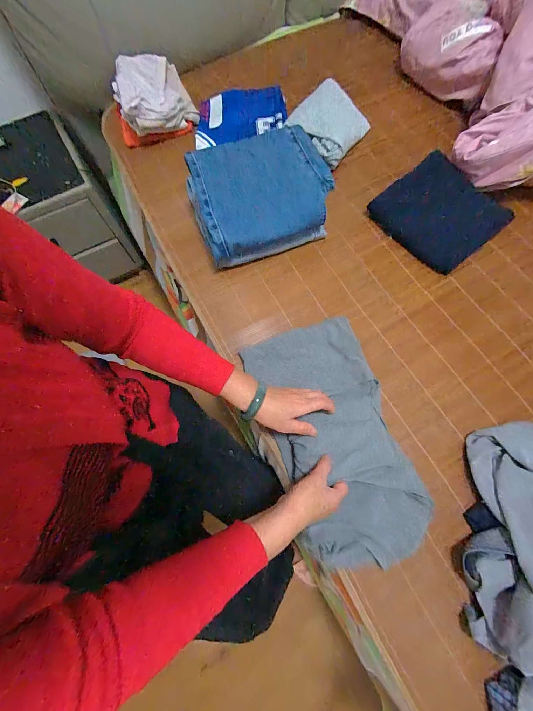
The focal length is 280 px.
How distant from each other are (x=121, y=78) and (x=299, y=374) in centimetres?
87.5

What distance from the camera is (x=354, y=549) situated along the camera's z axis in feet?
1.376

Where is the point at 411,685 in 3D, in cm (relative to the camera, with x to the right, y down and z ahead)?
(20.6, 46.9, 39.1)

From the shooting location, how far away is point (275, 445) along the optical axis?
490mm

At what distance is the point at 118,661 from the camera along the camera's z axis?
23.4cm

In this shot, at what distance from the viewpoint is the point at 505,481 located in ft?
1.431

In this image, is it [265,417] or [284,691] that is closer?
[265,417]

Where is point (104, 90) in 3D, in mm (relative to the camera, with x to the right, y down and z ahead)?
(-446, -729, 758)

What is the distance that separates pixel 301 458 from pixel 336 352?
203 millimetres

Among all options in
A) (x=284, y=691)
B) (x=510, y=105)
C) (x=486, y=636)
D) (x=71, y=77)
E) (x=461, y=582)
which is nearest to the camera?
(x=486, y=636)

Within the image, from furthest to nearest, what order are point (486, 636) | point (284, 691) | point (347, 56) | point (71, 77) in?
point (284, 691) → point (347, 56) → point (71, 77) → point (486, 636)

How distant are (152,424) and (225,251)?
35.7 cm

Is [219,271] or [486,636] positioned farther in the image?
[219,271]

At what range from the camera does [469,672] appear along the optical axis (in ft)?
1.302

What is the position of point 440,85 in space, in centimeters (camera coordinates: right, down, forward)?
(48.1, -74.6, 76.1)

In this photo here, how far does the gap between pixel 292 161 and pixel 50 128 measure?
998 millimetres

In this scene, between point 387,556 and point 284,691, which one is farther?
point 284,691

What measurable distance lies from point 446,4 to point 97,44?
89.1 centimetres

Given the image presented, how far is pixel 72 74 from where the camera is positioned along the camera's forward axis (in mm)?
734

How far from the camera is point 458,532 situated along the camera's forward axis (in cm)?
43.9

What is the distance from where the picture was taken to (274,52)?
941mm

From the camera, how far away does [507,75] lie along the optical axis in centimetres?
63.9

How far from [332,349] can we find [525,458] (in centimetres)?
34.4
